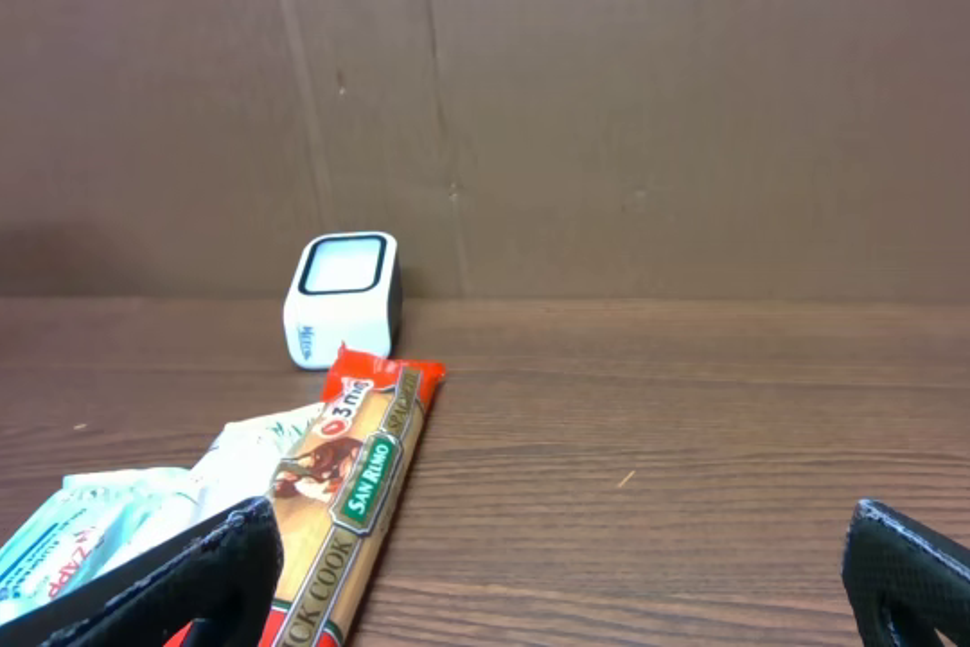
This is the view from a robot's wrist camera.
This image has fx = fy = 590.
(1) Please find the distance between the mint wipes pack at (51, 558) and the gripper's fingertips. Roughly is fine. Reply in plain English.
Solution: Distance from the fingertips to the mint wipes pack at (51, 558): 33 cm.
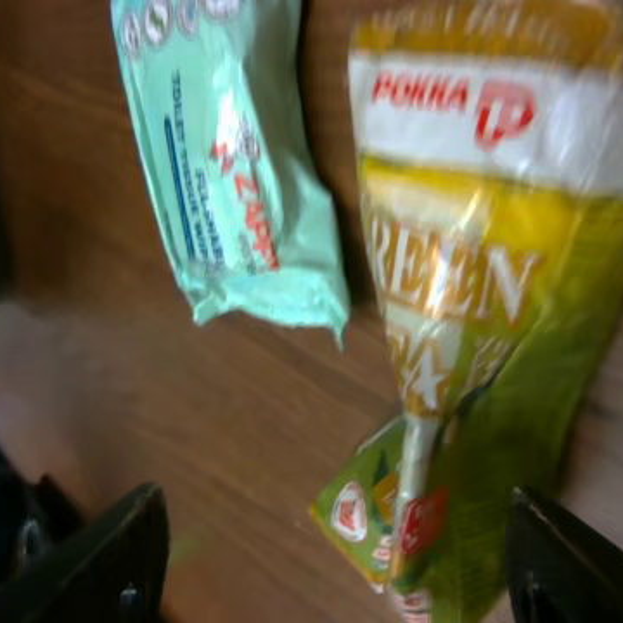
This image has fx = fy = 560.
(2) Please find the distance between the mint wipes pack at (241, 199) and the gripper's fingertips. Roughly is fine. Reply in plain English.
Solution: Distance from the fingertips to the mint wipes pack at (241, 199): 10 cm.
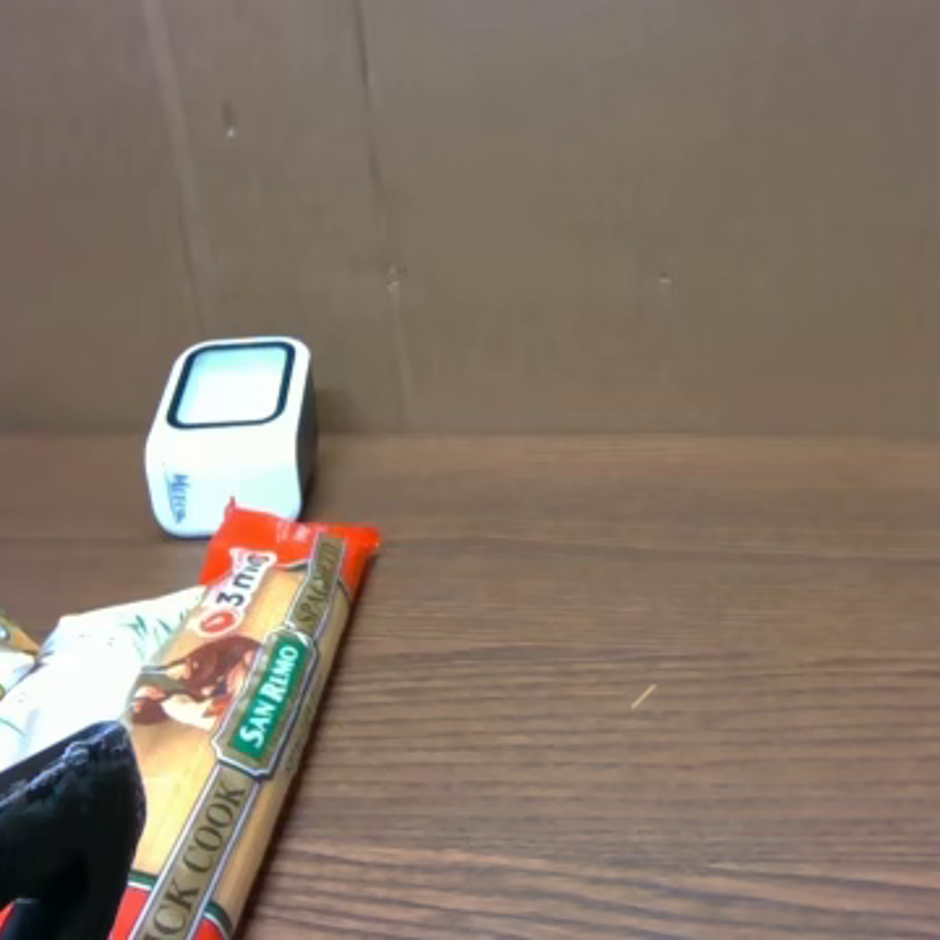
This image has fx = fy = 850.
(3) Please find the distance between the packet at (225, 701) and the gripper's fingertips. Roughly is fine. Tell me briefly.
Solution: Distance from the fingertips to the packet at (225, 701): 27 cm.
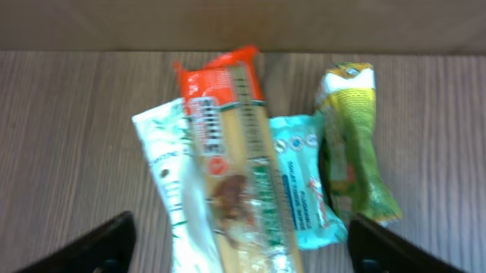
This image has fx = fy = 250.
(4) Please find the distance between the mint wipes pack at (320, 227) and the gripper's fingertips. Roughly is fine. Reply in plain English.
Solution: Distance from the fingertips to the mint wipes pack at (320, 227): 16 cm.
